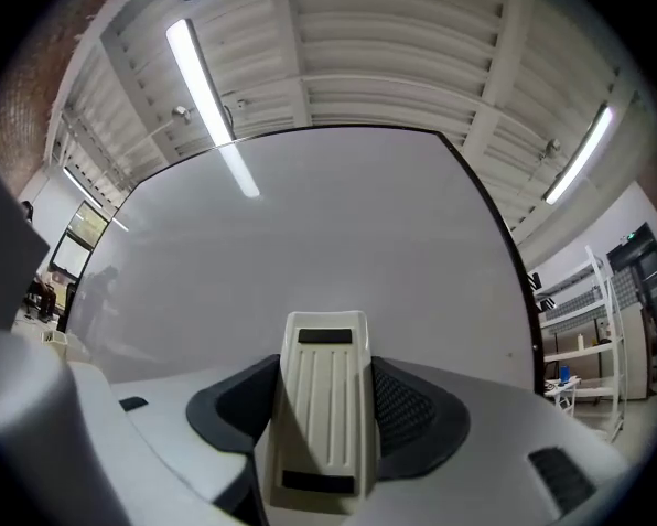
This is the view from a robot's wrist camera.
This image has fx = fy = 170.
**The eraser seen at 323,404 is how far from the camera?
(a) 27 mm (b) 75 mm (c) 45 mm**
b

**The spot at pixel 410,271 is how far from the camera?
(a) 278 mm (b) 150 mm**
b

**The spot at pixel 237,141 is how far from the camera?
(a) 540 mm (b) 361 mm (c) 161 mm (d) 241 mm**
b

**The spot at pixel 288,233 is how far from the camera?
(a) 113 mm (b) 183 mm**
b

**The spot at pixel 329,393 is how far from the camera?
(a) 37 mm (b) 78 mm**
b

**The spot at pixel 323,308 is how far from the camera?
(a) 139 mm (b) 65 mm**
a

